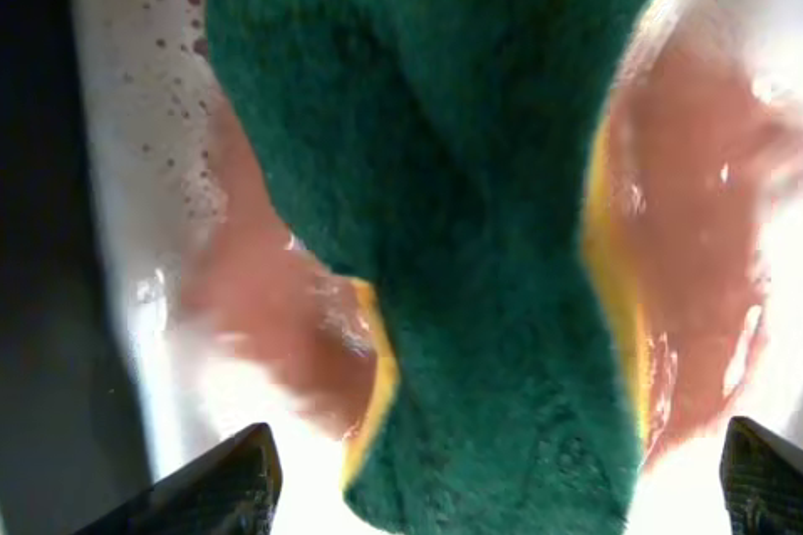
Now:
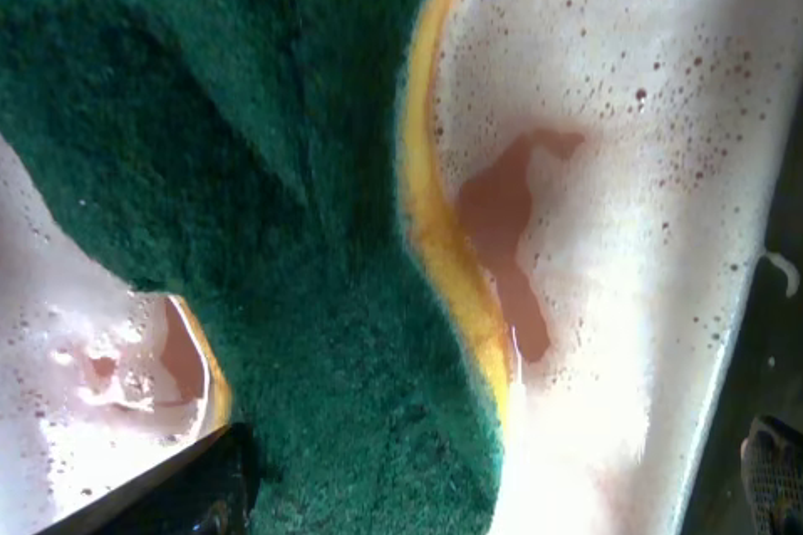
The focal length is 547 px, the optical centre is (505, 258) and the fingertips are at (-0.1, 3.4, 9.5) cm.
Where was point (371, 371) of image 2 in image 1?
[527, 369]
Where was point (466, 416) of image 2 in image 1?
[611, 429]
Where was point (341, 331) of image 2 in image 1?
[505, 328]
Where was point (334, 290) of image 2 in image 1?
[503, 288]
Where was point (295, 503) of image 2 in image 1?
[451, 494]
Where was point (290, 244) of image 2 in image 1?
[471, 238]
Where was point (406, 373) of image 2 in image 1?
[558, 375]
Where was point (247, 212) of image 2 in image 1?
[438, 204]
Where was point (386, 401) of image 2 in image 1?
[537, 400]
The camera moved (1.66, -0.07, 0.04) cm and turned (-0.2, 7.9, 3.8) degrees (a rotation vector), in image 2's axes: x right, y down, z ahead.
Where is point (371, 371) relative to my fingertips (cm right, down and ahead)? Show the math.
Same point in image 1: (527, 369)
Lens distortion: small
Corrected for the turn = (527, 369) rotated by (0.2, -7.9, -3.8) degrees = (459, 368)
Disparity in x = 459 − 371 = 88 px
Pixels from centre = 459 − 505 = -46 px
Depth = (focal length × move right − pixels from centre × move ahead) ÷ disparity = (547 × 1.66 − (-46) × 0.04) ÷ 88 = (908.02 − (-1.84)) ÷ 88 = 909.86 ÷ 88 = 10.3 cm
Right of the camera = (x − centre x) × depth ÷ focal length = (371 − 505) × 10.3 ÷ 547 = -2.5 cm
Down from the camera = (y − centre y) × depth ÷ focal length = (371 − 258) × 10.3 ÷ 547 = 2.1 cm
From the fingertips = (right, down, depth) − fingertips = (-2.5, 2.1, 10.3) − (-0.1, 3.4, 9.5) = (-2.4, -1.3, 0.8) cm
Between the fingers? maybe
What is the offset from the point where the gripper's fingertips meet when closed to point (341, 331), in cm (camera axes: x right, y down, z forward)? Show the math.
Same point in image 1: (505, 328)
Lens distortion: small
Corrected for the turn = (505, 328) rotated by (0.2, -7.9, -3.8) degrees = (434, 329)
Disparity in x = 434 − 341 = 93 px
Pixels from centre = 434 − 505 = -71 px
Depth = (focal length × move right − pixels from centre × move ahead) ÷ disparity = (547 × 1.66 − (-71) × 0.04) ÷ 93 = (908.02 − (-2.84)) ÷ 93 = 910.86 ÷ 93 = 9.8 cm
Right of the camera = (x − centre x) × depth ÷ focal length = (341 − 505) × 9.8 ÷ 547 = -2.9 cm
Down from the camera = (y − centre y) × depth ÷ focal length = (331 − 258) × 9.8 ÷ 547 = 1.3 cm
From the fingertips = (right, down, depth) − fingertips = (-2.9, 1.3, 9.8) − (-0.1, 3.4, 9.5) = (-2.8, -2.1, 0.3) cm
Between the fingers? maybe
